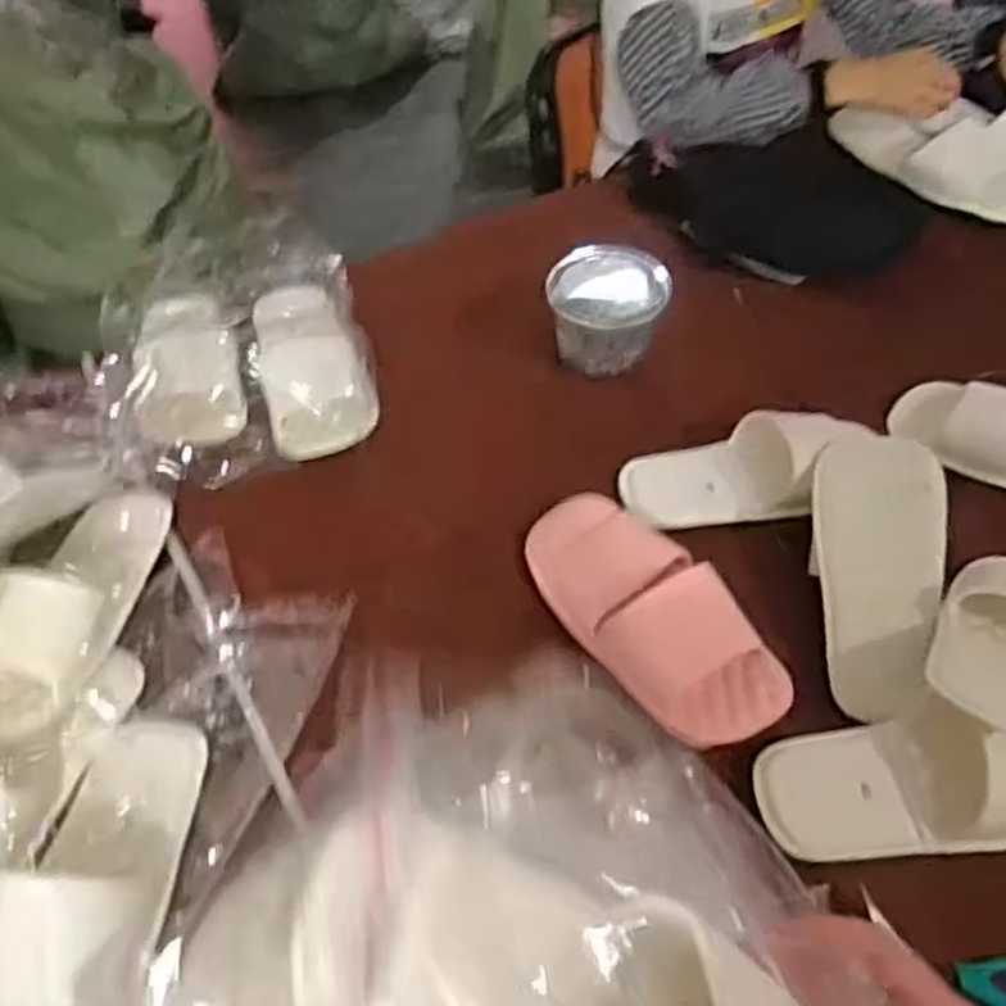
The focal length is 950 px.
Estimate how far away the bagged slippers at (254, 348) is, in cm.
93.3
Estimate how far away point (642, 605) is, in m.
0.70
